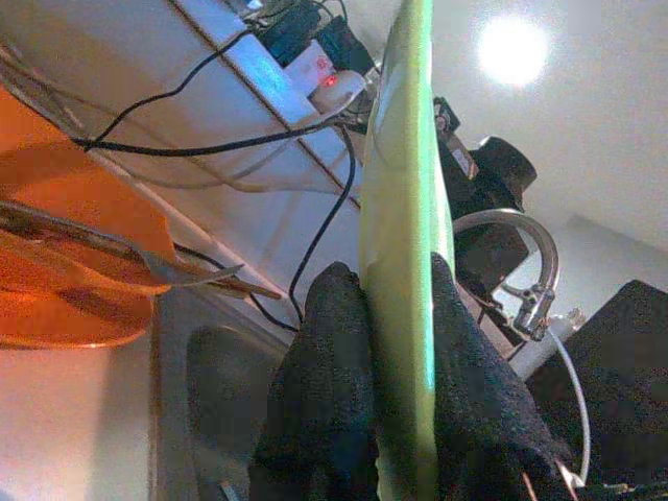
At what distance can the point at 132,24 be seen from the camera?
38.1 cm

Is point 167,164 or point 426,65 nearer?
point 426,65

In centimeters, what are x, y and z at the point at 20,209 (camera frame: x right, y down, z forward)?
(-19.7, -2.5, 26.1)

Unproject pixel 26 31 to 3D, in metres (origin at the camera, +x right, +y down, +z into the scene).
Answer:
(-0.267, -0.187, 0.362)

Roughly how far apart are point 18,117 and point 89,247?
11.1 cm

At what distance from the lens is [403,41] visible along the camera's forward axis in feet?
0.281

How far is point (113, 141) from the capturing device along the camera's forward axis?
41.2 centimetres

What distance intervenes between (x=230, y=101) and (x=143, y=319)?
24.4 centimetres

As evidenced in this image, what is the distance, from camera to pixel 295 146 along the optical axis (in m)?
0.483

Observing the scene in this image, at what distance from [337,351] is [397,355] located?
0.010m

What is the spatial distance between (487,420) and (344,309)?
29mm

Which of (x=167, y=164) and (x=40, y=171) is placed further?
(x=167, y=164)

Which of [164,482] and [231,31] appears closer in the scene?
[164,482]

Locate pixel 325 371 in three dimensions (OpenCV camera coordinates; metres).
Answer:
(-0.002, 0.018, 0.063)

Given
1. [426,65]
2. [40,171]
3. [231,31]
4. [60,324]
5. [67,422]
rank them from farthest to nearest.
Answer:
[231,31], [40,171], [60,324], [67,422], [426,65]

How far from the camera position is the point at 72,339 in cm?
23.9

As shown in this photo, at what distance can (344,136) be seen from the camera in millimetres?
497

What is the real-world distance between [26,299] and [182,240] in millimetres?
254

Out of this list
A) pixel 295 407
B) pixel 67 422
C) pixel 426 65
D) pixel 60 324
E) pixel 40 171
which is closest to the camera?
pixel 295 407

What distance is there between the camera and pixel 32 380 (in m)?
0.210

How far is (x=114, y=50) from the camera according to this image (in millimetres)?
386

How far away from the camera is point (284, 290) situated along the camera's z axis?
0.576 m

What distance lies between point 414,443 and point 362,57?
1.754 feet
